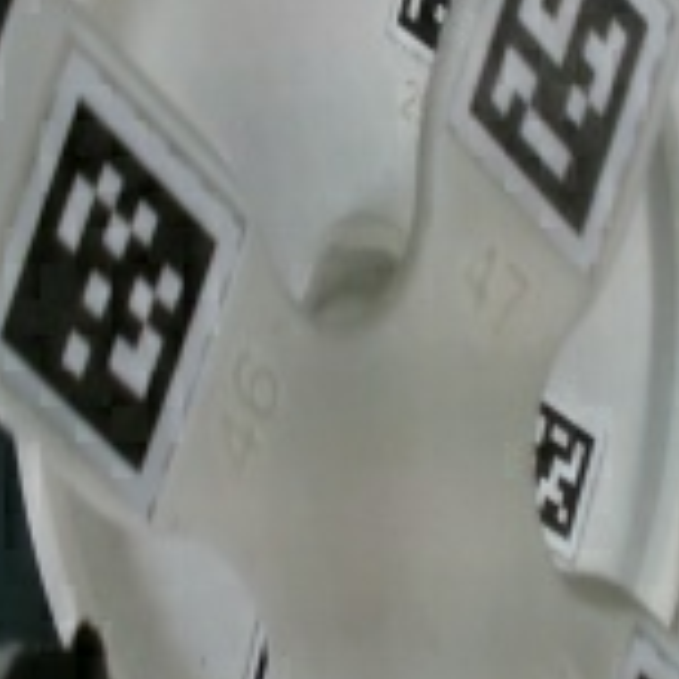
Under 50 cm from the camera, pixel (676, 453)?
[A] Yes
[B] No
[A]
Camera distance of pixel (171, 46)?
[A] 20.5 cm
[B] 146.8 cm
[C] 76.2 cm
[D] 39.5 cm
[A]
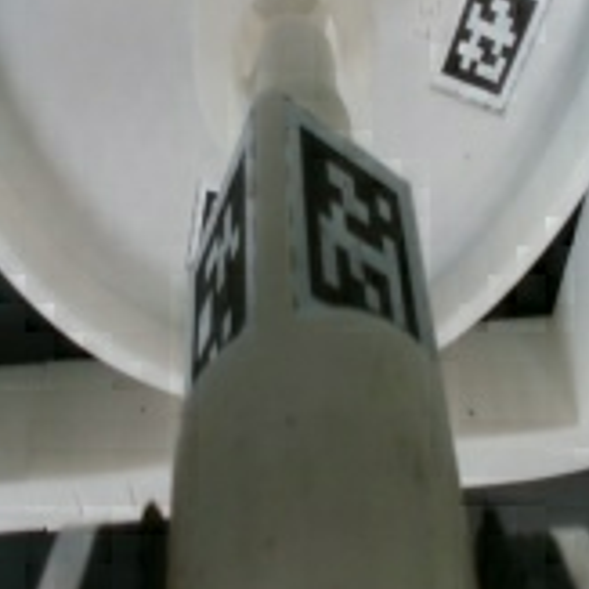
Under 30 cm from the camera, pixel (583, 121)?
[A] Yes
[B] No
[A]
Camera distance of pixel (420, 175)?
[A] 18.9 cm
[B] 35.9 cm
[A]
